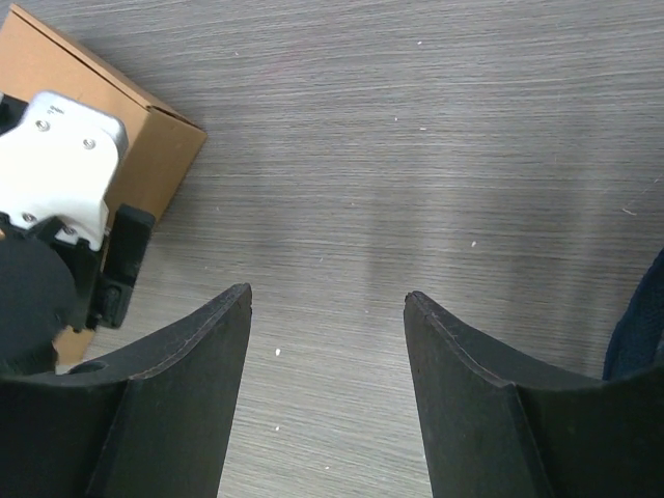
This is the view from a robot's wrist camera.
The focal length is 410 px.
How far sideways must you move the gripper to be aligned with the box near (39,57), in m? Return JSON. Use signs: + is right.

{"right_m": -0.225}

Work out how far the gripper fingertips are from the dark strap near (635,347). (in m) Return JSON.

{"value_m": 0.120}

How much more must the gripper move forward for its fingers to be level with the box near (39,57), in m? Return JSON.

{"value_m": 0.229}

